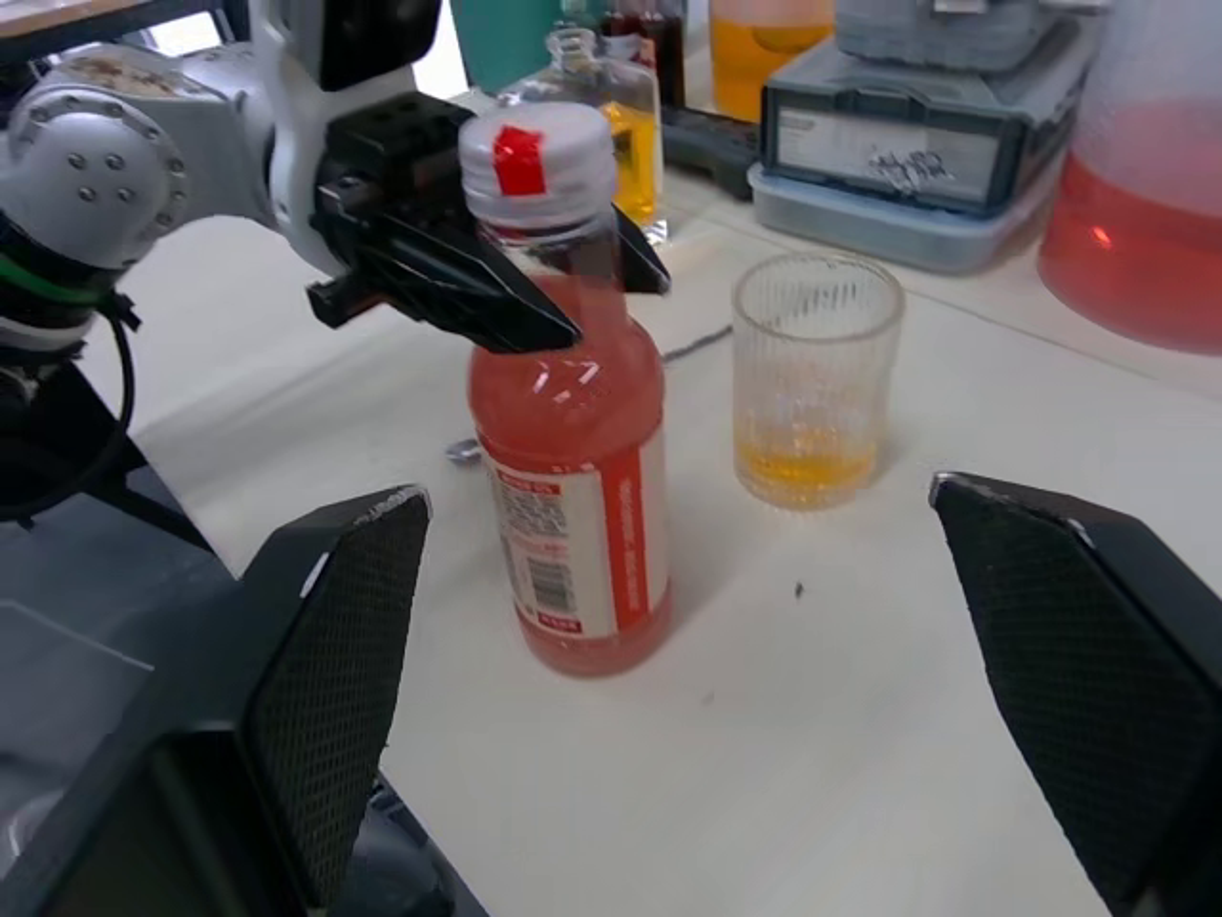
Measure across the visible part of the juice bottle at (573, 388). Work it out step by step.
True size ≈ 5.8 cm
Edge pixels: (468, 392), (663, 385)
Size in the image = √((663 − 468)² + (392 − 385)²) = 195 px
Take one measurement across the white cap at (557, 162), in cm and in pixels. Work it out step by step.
True size ≈ 3.7 cm
Edge pixels: (462, 177), (613, 154)
Size in the image = √((613 − 462)² + (177 − 154)²) = 153 px
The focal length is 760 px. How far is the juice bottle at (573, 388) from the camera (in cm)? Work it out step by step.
Distance from the camera = focal length × true size ÷ size in the image = 760 × 5.8 ÷ 195 = 22.6 cm
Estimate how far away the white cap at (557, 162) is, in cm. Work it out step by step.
Distance from the camera = focal length × true size ÷ size in the image = 760 × 3.7 ÷ 153 = 18.4 cm
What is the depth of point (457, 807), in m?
0.252
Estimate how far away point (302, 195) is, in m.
0.222
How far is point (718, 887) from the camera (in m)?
0.228
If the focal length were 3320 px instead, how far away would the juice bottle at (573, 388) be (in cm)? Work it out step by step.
Distance from the camera = focal length × true size ÷ size in the image = 3320 × 5.8 ÷ 195 = 98.7 cm
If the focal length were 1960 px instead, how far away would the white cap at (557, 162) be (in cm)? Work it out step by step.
Distance from the camera = focal length × true size ÷ size in the image = 1960 × 3.7 ÷ 153 = 47.4 cm
